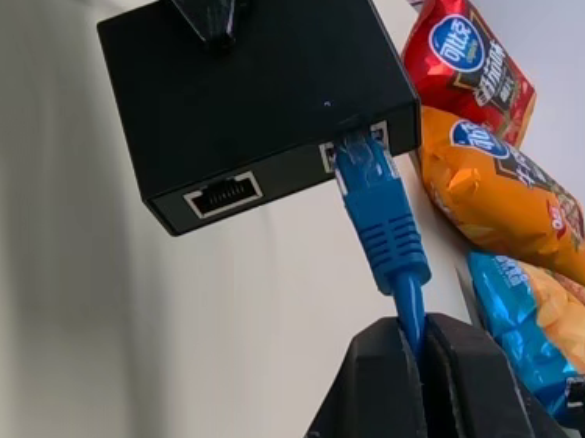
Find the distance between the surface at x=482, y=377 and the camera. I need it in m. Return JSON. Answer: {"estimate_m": 0.071}
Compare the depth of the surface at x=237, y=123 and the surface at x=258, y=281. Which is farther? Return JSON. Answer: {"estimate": "surface at x=258, y=281"}
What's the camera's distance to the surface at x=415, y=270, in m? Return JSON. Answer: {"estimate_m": 0.104}
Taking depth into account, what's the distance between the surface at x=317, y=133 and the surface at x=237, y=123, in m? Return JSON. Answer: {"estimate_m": 0.019}
